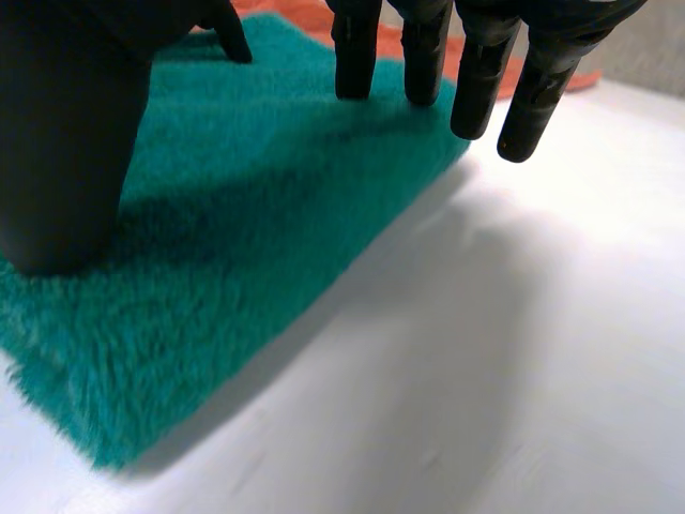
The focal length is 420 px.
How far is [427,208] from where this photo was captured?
0.20m

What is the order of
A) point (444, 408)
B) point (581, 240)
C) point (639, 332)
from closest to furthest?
point (444, 408) < point (639, 332) < point (581, 240)

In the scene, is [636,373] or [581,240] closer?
[636,373]

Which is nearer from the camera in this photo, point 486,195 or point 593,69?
point 486,195

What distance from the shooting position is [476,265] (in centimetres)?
16.8

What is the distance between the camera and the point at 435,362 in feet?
0.41

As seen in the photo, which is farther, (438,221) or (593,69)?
(593,69)

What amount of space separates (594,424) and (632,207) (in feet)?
0.52

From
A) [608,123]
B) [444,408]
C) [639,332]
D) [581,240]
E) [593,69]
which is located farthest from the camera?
[593,69]

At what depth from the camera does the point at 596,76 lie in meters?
0.50

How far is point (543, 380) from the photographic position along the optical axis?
12.4 cm

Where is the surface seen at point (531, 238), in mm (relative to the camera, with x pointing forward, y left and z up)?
(189, -86, 7)

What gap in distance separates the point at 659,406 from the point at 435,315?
0.224 ft

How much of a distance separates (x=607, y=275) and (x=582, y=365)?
0.194ft

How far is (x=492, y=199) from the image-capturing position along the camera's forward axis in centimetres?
21.6

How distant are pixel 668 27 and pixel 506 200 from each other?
46.2 centimetres

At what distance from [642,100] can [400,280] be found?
47.9cm

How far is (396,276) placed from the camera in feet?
0.52

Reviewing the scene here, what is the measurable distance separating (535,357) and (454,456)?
4.7 centimetres

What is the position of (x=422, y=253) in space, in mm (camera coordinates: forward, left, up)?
(172, -34, 0)

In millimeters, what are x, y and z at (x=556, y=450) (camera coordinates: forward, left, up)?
(106, -55, -50)

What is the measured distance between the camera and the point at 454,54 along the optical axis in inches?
19.64

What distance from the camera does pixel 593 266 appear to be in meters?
0.17
